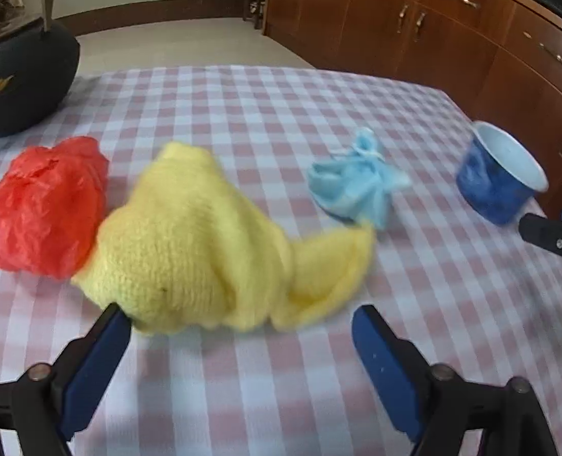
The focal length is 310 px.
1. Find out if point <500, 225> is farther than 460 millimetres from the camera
no
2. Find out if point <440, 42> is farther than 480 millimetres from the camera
yes
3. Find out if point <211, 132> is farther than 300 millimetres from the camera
no
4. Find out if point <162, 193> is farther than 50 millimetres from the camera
yes
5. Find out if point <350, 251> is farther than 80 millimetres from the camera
yes
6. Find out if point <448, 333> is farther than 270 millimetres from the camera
no
